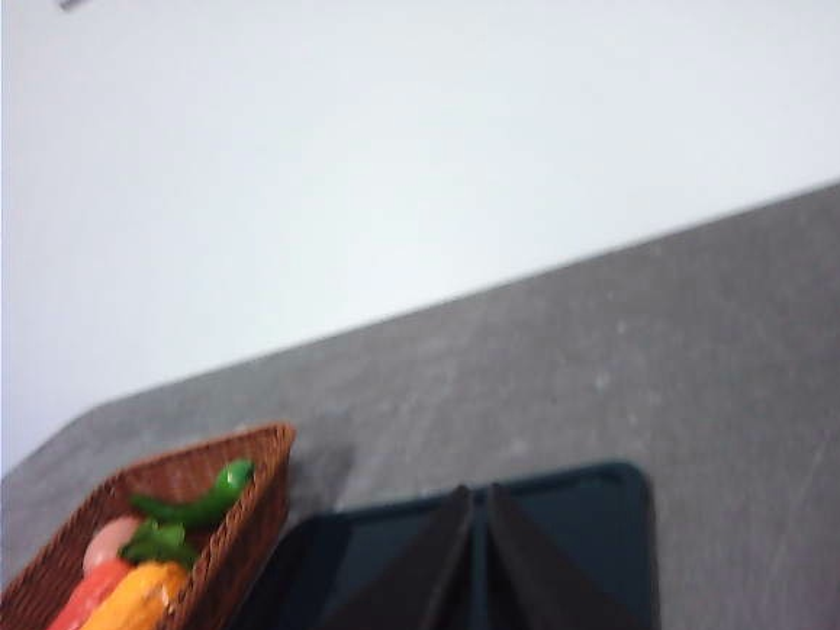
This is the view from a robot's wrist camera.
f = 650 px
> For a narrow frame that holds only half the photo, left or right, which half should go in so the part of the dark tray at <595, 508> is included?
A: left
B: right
B: right
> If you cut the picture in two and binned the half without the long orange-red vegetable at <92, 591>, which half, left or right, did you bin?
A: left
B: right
B: right
